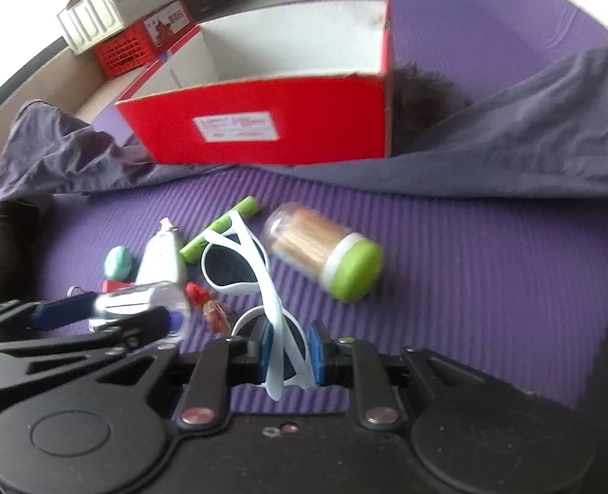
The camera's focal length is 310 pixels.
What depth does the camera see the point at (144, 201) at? It's about 34cm away.
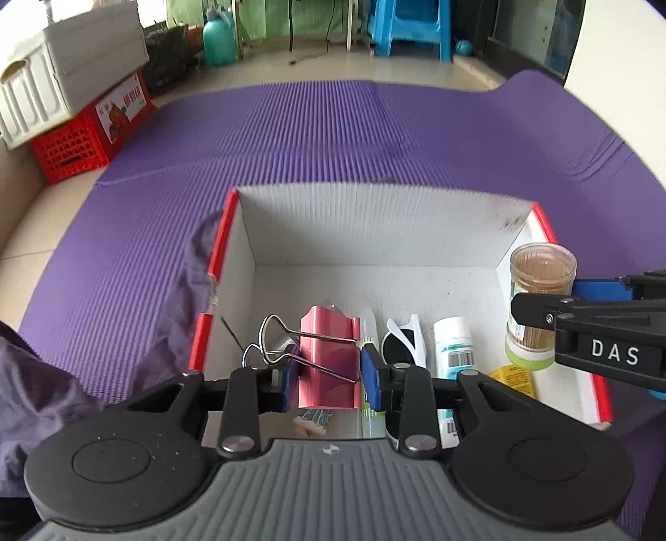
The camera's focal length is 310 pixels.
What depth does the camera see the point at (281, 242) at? It's about 30cm away.
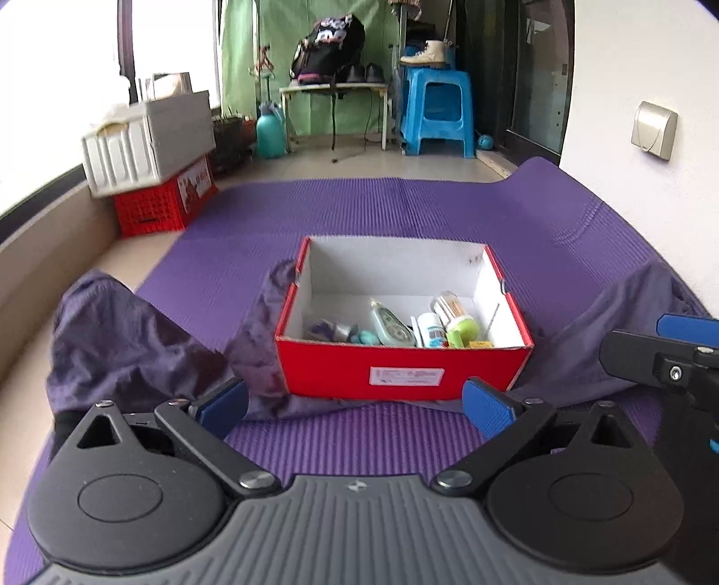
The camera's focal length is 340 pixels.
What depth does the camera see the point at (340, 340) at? It's about 45cm away.
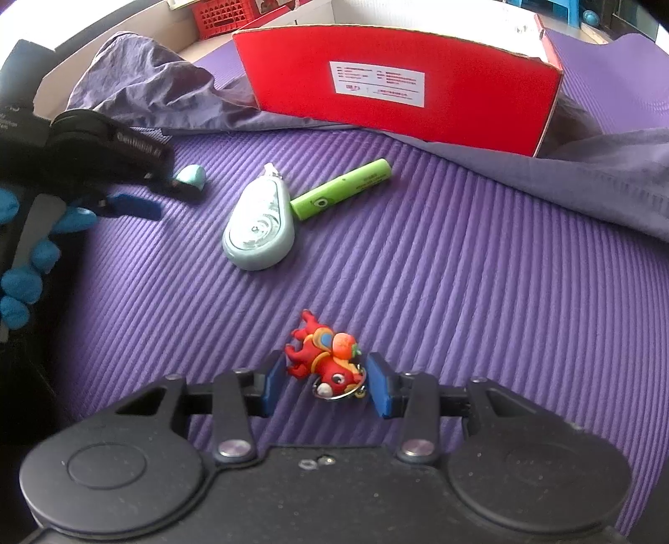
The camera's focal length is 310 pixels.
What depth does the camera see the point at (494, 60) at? It's about 15cm away.
